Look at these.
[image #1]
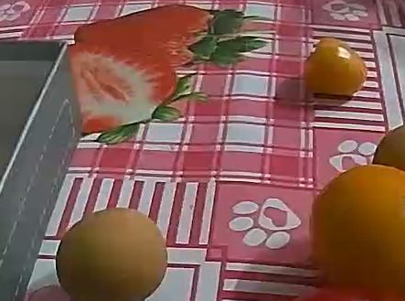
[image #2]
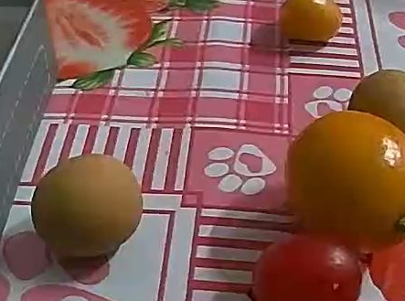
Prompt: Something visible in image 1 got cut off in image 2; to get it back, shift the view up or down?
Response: up

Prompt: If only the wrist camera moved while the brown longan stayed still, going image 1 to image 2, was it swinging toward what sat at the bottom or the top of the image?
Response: the bottom

